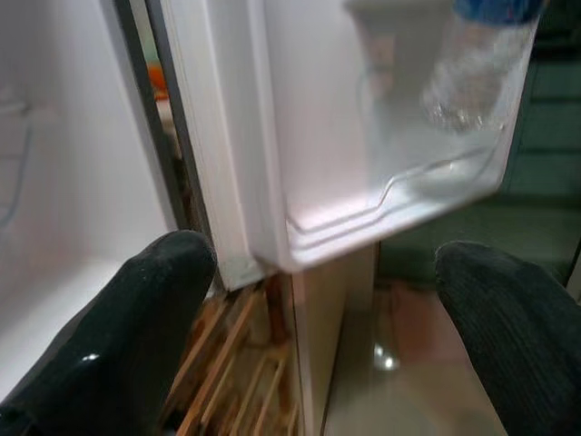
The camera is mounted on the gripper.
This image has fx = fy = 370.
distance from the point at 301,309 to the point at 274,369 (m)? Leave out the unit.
0.120

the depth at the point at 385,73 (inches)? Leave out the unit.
14.7

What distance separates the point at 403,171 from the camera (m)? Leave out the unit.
0.443

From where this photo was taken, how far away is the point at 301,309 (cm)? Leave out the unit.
59.6

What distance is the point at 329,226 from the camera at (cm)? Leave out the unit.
38.5

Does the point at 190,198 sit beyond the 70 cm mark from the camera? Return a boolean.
false

